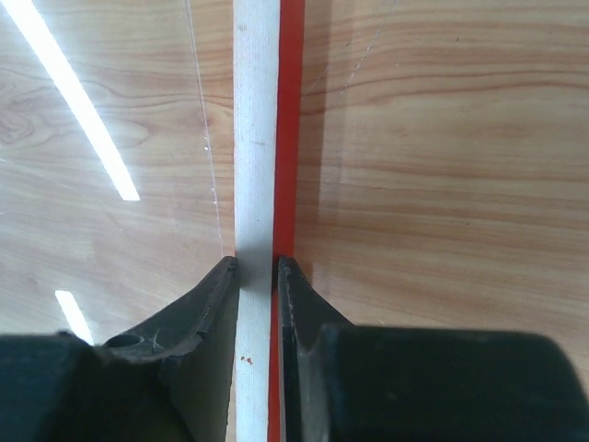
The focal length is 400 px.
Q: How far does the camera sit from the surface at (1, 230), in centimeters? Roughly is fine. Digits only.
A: 25
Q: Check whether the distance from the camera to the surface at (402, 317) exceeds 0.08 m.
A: yes
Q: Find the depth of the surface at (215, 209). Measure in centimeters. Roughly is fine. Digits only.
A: 17
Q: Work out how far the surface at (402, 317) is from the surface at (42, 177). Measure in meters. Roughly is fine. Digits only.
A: 0.20
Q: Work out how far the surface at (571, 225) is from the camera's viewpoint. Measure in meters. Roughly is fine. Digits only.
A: 0.12
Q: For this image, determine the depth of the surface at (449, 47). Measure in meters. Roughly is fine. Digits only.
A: 0.12
